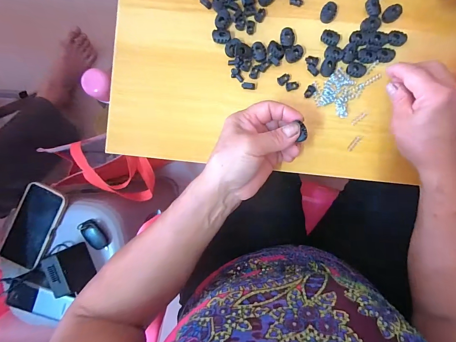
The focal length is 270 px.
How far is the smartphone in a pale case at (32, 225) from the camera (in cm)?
51.9
